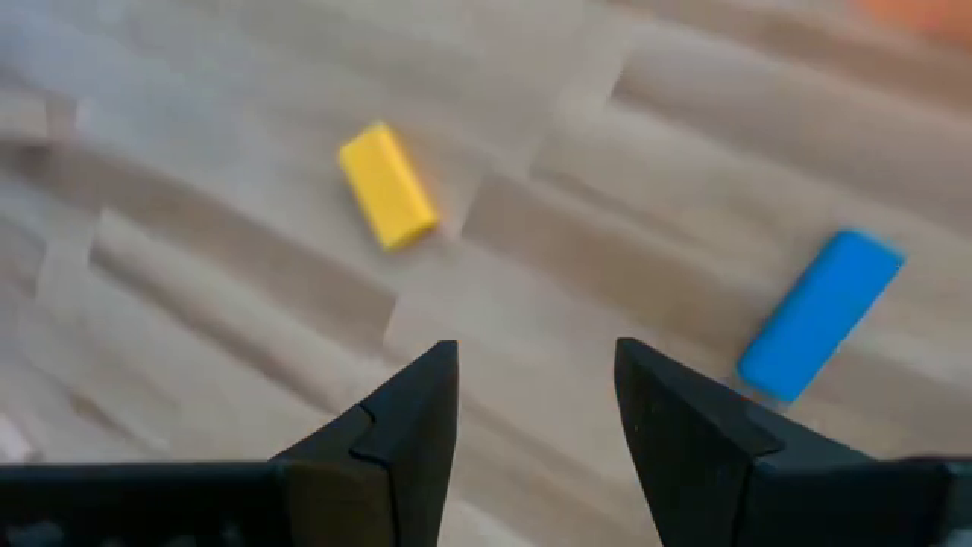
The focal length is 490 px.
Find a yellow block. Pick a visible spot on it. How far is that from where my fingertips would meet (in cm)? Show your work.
Where the fingertips would meet: at (543, 358), depth ≈ 10.9 cm
Yellow block: at (392, 199), depth ≈ 26.0 cm
Forward = object depth - fingertip depth = 26.0 - 10.9 = 15.1 cm
Right of the fingertips ≈ -6.5 cm
Down from the fingertips ≈ -5.8 cm
Straight-line distance = sqrt(forward^2 + right^2 + down^2) = sqrt(15.1^2 + (-6.5)^2 + (-5.8)^2) = 17.4 cm
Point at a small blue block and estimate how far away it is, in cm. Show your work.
Position in the image: (855, 266)
Edges: (759, 390), (876, 240)
Apparent span = sqrt((876 - 759)^2 + (390 - 240)^2) = 190 px
True span ≈ 7.8 cm
Distance from the camera = focal length * true span / apparent span = 490 * 7.8 / 190 = 20.1 cm
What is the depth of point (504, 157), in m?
0.26
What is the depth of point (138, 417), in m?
0.34
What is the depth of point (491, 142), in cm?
26.0
